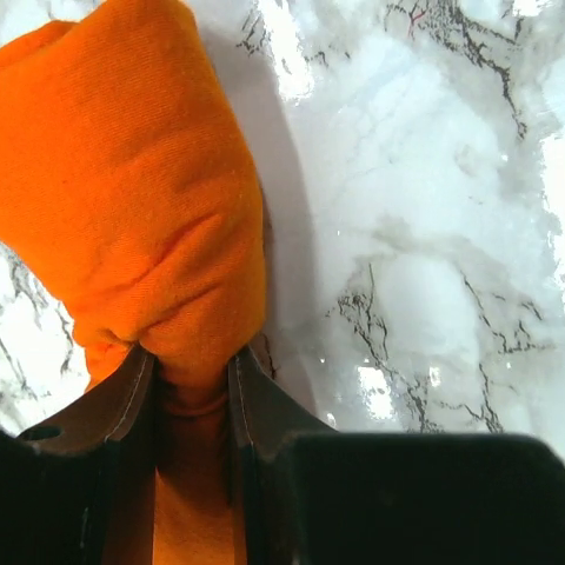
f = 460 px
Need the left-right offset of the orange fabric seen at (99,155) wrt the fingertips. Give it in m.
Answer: I'd say 0.02 metres left.
